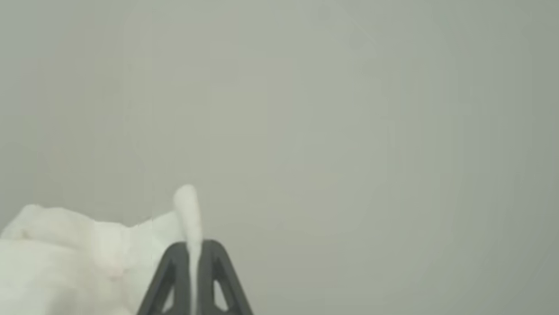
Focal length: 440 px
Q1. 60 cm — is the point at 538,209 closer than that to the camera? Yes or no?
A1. yes

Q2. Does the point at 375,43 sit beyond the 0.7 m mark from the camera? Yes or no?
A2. no

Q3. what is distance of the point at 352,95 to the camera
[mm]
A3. Close to 405 mm.

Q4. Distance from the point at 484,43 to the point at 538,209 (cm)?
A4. Looks like 14.5 cm.

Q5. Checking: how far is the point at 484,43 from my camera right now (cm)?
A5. It's about 39.2 cm away.

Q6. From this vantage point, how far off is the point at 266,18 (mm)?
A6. Roughly 401 mm from the viewpoint.

